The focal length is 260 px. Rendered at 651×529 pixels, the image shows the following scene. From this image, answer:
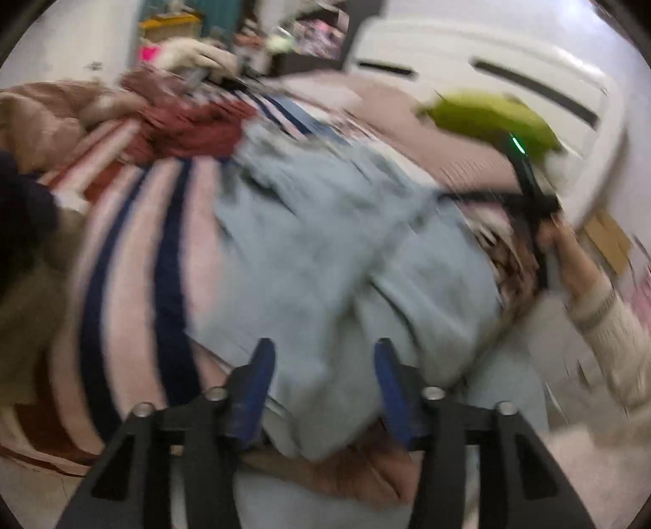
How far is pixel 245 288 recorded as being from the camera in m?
0.195

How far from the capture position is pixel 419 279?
236mm

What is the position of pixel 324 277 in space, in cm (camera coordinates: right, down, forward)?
(-0.1, 1.1, 22.3)

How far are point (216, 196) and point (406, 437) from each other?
1.046ft

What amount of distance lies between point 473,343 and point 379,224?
0.579 ft

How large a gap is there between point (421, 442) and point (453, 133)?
2.399ft

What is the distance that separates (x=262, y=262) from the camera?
21.4 centimetres

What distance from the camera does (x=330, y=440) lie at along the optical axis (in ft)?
0.590

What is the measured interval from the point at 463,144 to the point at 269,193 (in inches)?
19.55

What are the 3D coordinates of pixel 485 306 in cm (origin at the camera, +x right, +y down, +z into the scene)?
(19.0, 4.8, 26.3)

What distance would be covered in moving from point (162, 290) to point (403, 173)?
17.06 inches

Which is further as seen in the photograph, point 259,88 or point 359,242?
point 259,88

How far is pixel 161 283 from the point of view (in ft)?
0.603

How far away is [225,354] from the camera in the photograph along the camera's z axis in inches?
6.25

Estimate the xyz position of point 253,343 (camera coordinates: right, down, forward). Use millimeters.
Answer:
(-50, 53, 167)

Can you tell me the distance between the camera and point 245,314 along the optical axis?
18.0 centimetres

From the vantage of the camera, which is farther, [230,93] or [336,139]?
[230,93]

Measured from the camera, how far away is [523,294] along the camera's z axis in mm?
336

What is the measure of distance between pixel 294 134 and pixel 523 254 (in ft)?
1.776

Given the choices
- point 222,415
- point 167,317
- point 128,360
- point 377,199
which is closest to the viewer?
point 222,415

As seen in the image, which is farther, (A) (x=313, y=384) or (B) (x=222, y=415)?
(A) (x=313, y=384)

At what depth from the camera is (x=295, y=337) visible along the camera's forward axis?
0.182 meters

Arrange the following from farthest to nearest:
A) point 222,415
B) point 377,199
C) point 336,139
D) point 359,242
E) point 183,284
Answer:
point 336,139, point 377,199, point 359,242, point 183,284, point 222,415
